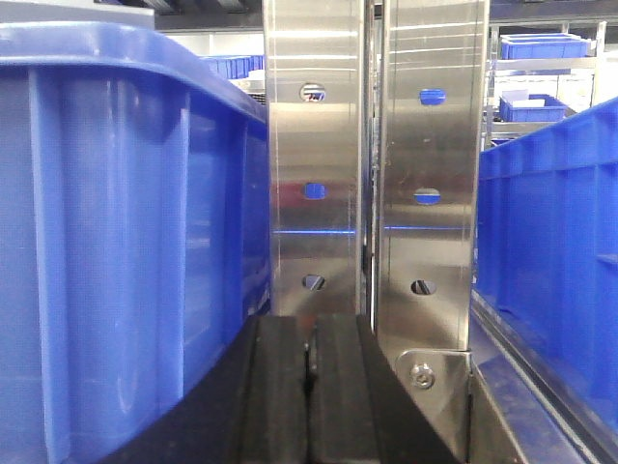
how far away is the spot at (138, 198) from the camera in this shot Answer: About 18.5 cm.
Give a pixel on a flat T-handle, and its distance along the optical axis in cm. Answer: Flat T-handle not visible.
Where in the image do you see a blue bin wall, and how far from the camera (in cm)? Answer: (105, 242), 18.2 cm
